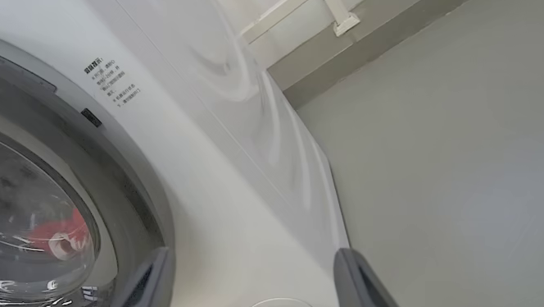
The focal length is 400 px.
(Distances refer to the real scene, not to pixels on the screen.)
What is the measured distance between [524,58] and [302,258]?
25.78 inches

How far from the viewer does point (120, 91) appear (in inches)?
15.50

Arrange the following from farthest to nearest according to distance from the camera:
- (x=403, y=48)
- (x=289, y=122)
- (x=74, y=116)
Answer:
(x=403, y=48)
(x=289, y=122)
(x=74, y=116)

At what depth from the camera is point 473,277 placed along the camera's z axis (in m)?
0.569

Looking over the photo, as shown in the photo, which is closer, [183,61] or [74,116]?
[74,116]

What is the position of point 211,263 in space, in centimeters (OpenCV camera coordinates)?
(-8.2, 14.6, 51.9)

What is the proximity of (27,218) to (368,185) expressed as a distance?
2.087 ft

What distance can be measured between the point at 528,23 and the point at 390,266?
63.6cm

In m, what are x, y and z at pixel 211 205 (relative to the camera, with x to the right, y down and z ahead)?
(-0.073, 0.061, 0.468)

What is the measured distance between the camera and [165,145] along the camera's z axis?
0.425 m

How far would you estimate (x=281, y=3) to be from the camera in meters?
1.313

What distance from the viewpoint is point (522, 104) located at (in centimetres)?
77.4

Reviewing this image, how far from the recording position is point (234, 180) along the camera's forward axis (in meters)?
0.451

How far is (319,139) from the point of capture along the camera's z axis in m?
1.104

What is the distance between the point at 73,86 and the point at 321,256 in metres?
0.371

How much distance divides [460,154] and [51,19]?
0.682m

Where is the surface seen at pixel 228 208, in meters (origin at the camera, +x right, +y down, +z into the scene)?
(-0.054, 0.064, 0.470)

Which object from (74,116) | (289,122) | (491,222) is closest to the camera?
(74,116)

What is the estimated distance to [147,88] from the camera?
15.52 inches

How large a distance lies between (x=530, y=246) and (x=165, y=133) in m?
0.507

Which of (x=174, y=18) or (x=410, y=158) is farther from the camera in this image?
(x=410, y=158)

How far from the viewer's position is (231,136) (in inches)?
19.10
